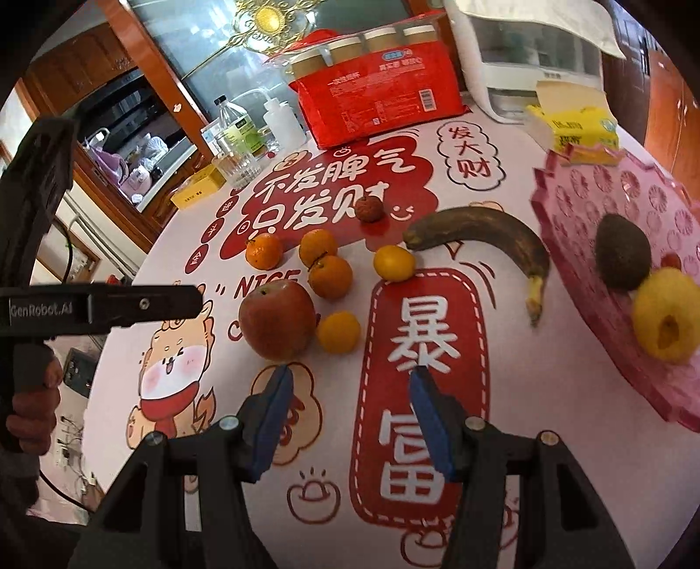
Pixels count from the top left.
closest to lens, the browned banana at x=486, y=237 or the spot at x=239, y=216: browned banana at x=486, y=237
